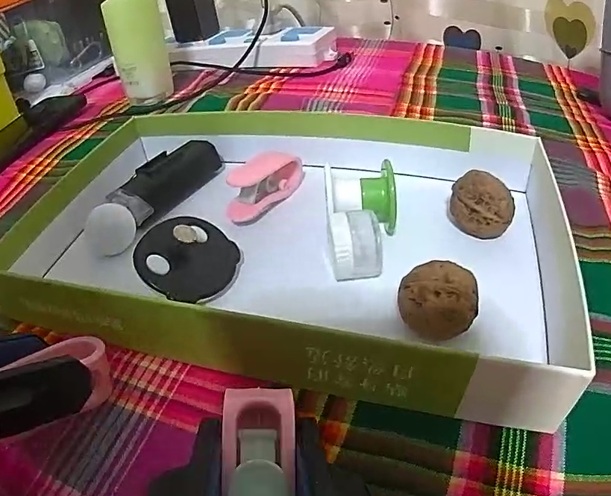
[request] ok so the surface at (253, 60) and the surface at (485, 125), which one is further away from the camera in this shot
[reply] The surface at (253, 60)
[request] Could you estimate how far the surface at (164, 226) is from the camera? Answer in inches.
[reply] 7.6 inches
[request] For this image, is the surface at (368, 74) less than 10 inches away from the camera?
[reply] No
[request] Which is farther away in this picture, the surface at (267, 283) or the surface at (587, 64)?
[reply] The surface at (587, 64)
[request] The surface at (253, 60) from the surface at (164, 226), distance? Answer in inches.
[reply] 11.9 inches
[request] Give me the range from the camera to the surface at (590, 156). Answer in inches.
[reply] 10.9 inches
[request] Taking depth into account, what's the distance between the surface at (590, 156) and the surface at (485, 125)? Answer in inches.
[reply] 3.2 inches
